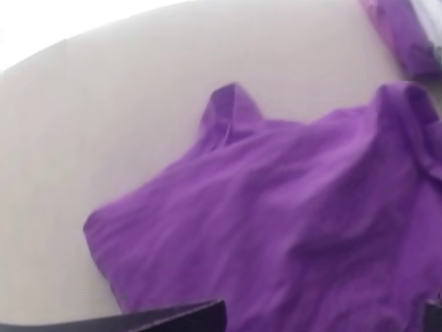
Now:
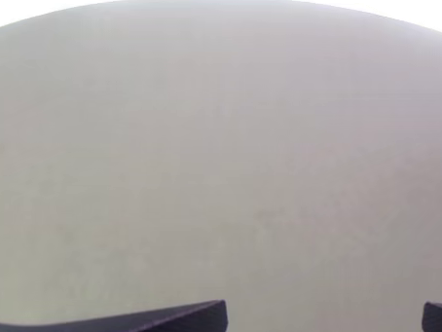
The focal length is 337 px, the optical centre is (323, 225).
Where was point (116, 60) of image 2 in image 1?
out of view
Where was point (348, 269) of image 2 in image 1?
out of view
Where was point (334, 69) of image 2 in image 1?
[106, 178]
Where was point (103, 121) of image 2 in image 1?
out of view
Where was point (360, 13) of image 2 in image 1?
[151, 12]
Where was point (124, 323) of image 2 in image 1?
on the gripper
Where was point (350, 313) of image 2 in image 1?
out of view
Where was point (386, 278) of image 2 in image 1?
out of view
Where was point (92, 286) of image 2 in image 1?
out of view
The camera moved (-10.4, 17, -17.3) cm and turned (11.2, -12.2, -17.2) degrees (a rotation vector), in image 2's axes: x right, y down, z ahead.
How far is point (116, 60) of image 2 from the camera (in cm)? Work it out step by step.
Same point in image 1: out of view, so can't triangulate
Depth ≈ 26.9 cm
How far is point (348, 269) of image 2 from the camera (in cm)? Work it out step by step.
Same point in image 1: out of view, so can't triangulate
Depth ≈ 31.6 cm
